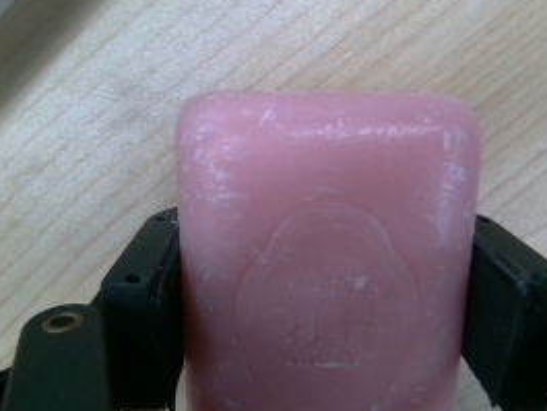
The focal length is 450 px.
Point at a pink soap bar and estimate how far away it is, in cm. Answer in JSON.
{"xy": [329, 176], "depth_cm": 6.9}
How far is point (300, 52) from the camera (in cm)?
10.0
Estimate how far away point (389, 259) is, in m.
0.072
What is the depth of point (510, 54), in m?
0.100
